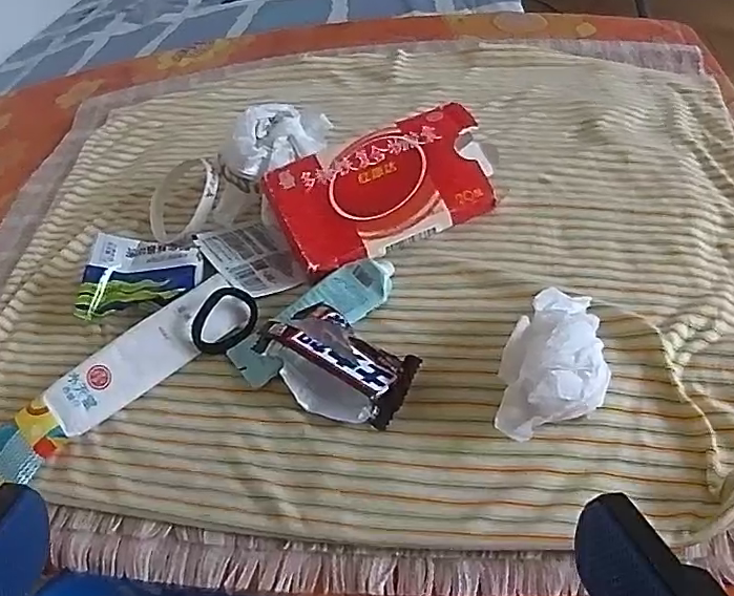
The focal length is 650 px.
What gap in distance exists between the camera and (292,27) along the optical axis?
2.484ft

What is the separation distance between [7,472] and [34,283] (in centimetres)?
17.5

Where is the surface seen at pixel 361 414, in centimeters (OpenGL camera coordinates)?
(-0.2, -5.9, -32.5)

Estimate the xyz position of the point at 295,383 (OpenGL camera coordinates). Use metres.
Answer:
(-0.037, -0.045, -0.334)

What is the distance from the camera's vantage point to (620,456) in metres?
0.29

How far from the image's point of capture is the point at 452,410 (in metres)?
0.33

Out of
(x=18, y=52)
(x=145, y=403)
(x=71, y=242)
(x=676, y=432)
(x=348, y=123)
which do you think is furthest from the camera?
(x=18, y=52)

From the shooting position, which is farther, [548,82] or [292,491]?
[548,82]

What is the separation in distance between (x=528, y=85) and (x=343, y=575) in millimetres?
430

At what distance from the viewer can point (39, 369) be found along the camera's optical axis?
389mm

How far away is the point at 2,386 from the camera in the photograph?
1.261ft

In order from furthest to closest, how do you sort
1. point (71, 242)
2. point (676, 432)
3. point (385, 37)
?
point (385, 37), point (71, 242), point (676, 432)

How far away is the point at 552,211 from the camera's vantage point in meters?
0.42

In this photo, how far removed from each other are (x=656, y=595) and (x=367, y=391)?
0.25m

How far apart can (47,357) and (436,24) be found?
0.55m

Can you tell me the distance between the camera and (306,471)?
31.4cm

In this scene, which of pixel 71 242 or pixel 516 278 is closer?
pixel 516 278

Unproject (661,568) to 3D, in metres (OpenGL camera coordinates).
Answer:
(0.044, -0.039, -0.082)

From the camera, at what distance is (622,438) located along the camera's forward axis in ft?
0.98

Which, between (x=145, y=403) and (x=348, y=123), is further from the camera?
(x=348, y=123)

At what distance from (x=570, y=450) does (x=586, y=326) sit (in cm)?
6.1

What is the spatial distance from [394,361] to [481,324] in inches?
2.34

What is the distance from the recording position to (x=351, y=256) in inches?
15.48
